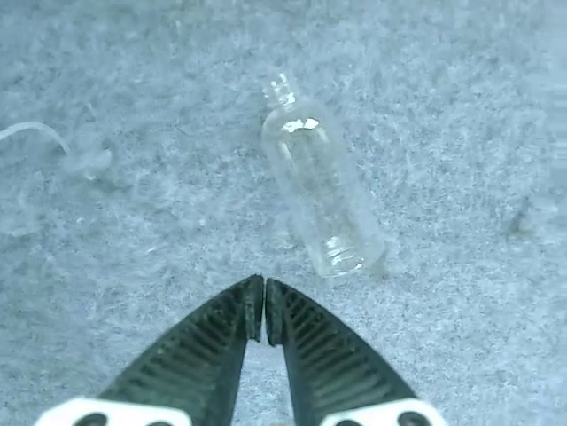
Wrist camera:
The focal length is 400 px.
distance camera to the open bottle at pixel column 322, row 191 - 24.2 centimetres
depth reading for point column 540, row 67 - 23.0 centimetres
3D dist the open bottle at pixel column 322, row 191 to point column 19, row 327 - 21.3 centimetres
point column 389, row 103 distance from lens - 23.3 centimetres
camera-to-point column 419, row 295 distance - 25.6 centimetres
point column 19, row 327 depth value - 25.7 centimetres
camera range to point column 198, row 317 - 10.7 centimetres
